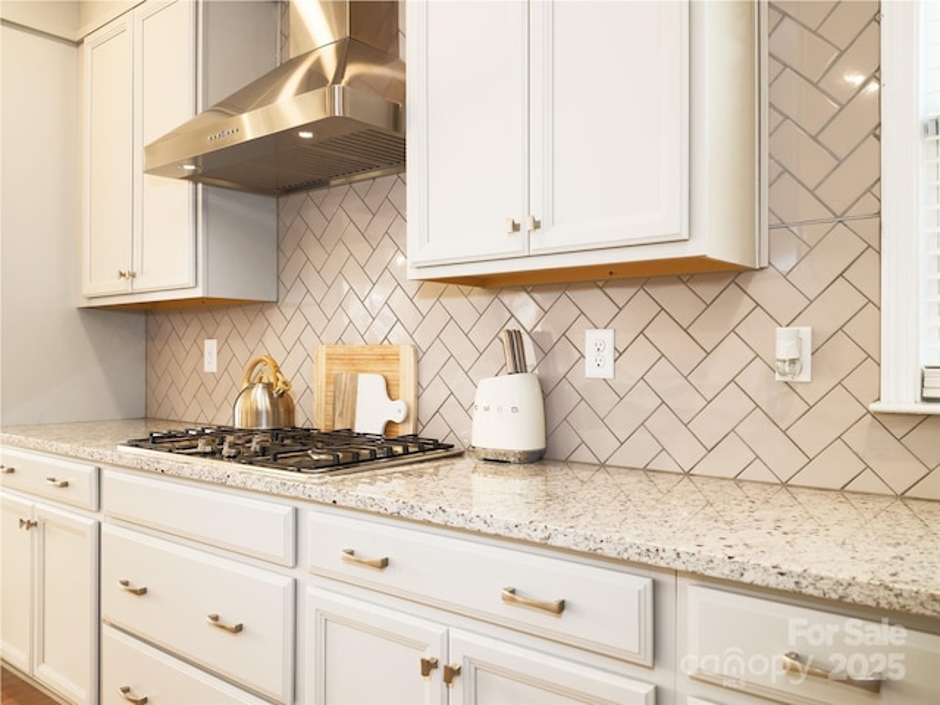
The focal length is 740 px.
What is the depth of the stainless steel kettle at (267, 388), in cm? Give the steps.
Edges: (264, 355), (264, 429)
Actual size ≈ 25.0 cm
Size in pixels = 429 − 355 = 74 px
Distance from the camera = focal length × actual size / size in pixels = 740 × 25.0 / 74 = 250.0 cm
